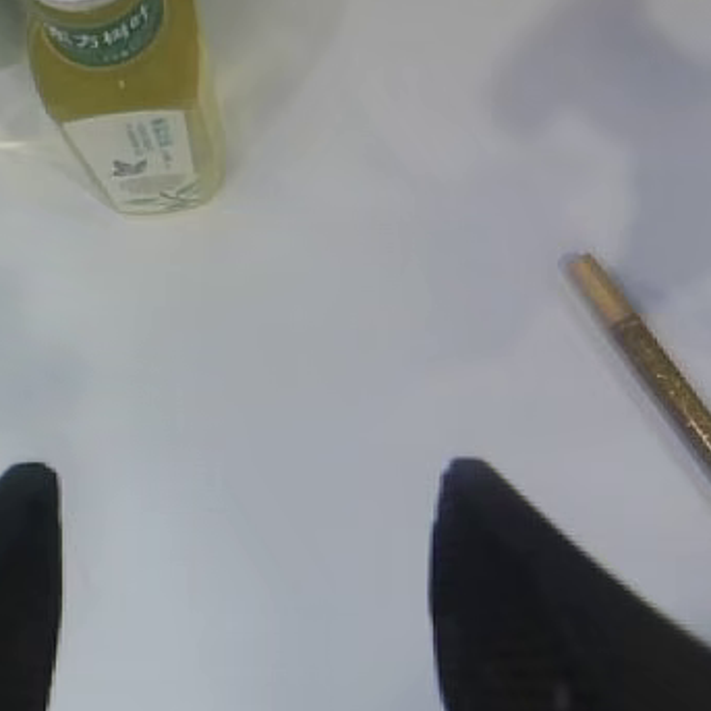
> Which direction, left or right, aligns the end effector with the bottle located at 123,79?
left
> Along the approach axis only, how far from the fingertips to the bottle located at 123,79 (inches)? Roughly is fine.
9
